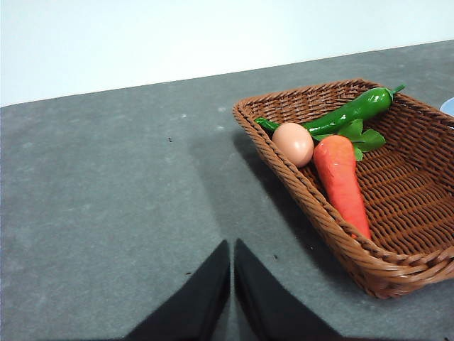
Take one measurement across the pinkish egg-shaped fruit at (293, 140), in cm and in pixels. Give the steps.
Physical size ≈ 5.3 cm
Edges: (279, 126), (311, 158)
Size in the image = sqrt((311 - 279)^2 + (158 - 126)^2) = 45 px
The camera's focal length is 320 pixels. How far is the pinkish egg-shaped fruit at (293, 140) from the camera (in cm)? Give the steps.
Distance = focal length * physical size / size in the image = 320 * 5.3 / 45 = 37.7 cm
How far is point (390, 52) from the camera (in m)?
0.77
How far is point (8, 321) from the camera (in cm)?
24.6
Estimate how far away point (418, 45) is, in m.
0.80
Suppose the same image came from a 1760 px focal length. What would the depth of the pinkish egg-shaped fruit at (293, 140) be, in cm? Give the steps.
Distance = focal length * physical size / size in the image = 1760 * 5.3 / 45 = 207.3 cm
